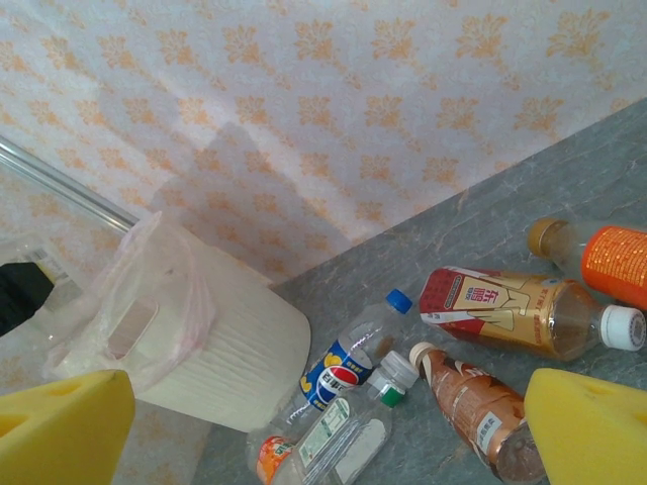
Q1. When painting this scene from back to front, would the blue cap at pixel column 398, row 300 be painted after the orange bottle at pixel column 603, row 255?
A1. no

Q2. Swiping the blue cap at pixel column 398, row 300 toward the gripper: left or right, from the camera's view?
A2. left

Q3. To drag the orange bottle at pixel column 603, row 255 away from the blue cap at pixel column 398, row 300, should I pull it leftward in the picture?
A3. no

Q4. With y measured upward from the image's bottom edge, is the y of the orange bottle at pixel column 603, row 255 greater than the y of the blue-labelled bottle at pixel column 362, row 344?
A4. yes

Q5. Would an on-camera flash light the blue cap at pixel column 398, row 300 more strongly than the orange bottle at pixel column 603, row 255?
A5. no

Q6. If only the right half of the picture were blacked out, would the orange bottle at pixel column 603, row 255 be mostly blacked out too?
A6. yes

